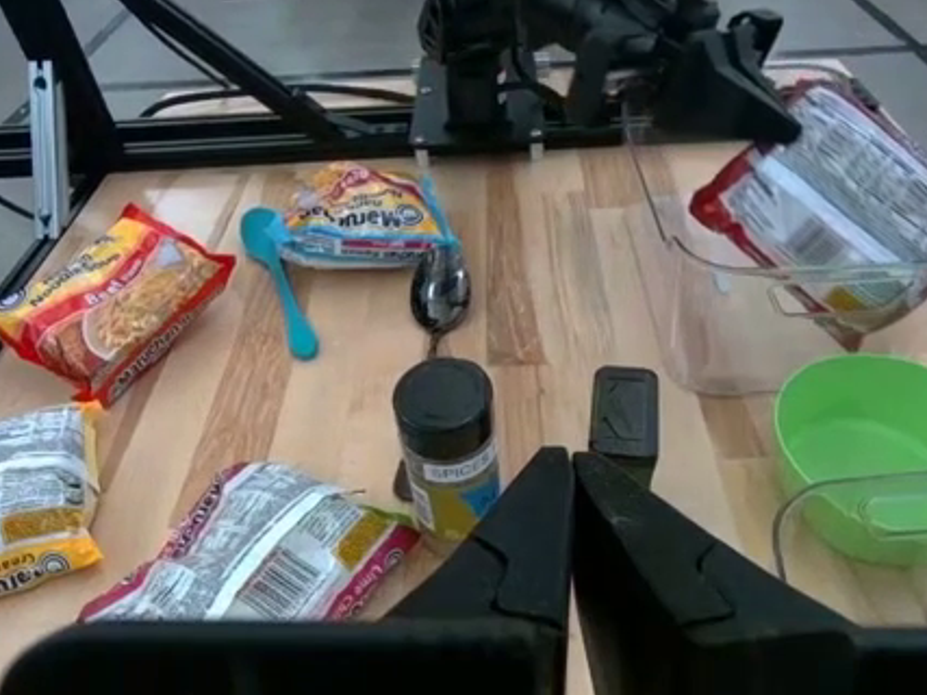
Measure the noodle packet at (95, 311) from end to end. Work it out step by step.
Actual size ≈ 12.6 cm
Opposite edges: (38, 364), (181, 234)
Apparent size = sqrt((181 - 38)^2 + (364 - 234)^2) = 193 px
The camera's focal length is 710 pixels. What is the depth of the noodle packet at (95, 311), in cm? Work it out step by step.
Distance from the camera = focal length * actual size / apparent size = 710 * 12.6 / 193 = 46.4 cm
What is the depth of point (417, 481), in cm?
32.8
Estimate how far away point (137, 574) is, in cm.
33.3
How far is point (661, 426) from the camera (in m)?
0.428
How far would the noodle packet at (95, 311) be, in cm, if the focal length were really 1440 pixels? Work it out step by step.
Distance from the camera = focal length * actual size / apparent size = 1440 * 12.6 / 193 = 94.0 cm
